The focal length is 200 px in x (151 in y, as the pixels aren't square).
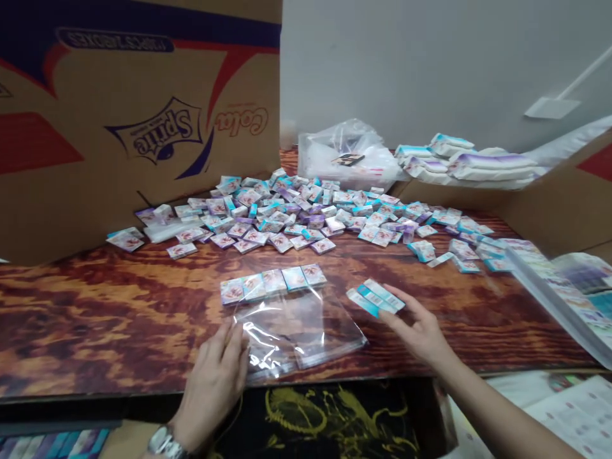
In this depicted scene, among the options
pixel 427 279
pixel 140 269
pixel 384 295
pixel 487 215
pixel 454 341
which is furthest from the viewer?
pixel 487 215

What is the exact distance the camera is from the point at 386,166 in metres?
0.634

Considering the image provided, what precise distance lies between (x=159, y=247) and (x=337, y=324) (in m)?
0.498

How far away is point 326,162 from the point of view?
2.240 ft

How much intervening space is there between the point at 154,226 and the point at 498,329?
865mm

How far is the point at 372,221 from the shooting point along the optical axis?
1.955 ft

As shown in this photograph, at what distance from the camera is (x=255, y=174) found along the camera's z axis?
2.017ft

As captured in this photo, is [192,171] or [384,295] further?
[192,171]

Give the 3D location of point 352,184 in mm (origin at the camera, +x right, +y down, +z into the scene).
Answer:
(158, -200, 680)

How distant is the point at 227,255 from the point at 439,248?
1.976 feet

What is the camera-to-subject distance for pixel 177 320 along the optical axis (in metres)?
0.383

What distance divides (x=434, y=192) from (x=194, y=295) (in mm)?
860

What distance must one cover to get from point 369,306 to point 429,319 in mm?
83

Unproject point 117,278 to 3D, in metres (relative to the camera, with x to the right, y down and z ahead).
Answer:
(-0.427, 0.146, 0.438)

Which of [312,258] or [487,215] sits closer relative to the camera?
[312,258]

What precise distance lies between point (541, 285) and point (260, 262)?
0.701 meters

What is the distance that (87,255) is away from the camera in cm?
47.5

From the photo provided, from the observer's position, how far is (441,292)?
0.486 m

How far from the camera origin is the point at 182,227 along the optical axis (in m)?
0.519

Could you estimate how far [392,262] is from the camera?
53.9 cm

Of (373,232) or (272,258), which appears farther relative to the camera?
(373,232)

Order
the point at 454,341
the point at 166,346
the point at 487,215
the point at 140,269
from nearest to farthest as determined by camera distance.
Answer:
1. the point at 166,346
2. the point at 454,341
3. the point at 140,269
4. the point at 487,215

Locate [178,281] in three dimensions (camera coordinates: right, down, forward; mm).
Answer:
(-287, 156, 441)
